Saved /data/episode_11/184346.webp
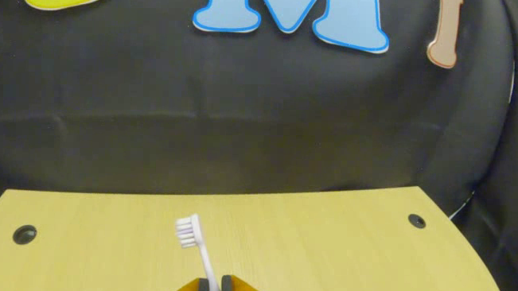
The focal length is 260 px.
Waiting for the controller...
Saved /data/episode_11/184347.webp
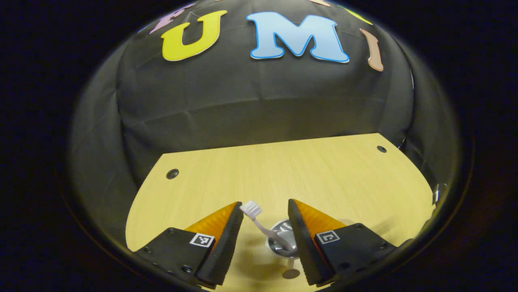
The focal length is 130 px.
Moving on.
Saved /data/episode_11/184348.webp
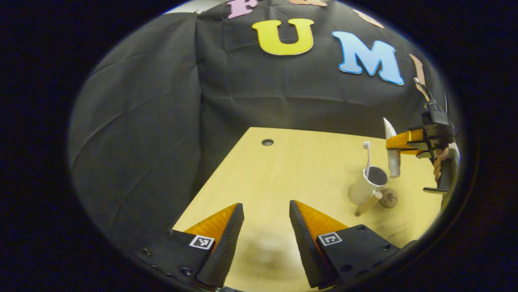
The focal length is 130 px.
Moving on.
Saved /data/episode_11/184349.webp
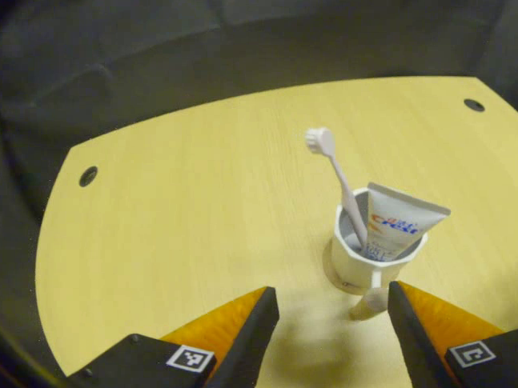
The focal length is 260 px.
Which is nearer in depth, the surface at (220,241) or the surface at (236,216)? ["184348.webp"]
surface at (220,241)
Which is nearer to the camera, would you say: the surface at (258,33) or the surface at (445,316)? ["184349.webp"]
surface at (445,316)
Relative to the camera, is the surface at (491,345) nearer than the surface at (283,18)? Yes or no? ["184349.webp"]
yes
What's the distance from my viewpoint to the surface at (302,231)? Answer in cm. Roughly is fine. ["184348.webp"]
8
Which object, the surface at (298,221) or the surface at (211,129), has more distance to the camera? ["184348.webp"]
surface at (211,129)
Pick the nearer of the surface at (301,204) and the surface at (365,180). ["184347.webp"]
surface at (301,204)
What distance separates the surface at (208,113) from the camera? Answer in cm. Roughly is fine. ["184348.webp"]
95
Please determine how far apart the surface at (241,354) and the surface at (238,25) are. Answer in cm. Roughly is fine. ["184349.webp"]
55
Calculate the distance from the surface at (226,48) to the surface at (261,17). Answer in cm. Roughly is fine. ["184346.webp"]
8
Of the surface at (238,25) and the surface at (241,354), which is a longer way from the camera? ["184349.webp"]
surface at (238,25)
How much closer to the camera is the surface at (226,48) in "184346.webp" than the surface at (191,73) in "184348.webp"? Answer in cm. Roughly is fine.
36
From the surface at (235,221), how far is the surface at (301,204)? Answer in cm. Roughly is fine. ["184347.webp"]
7
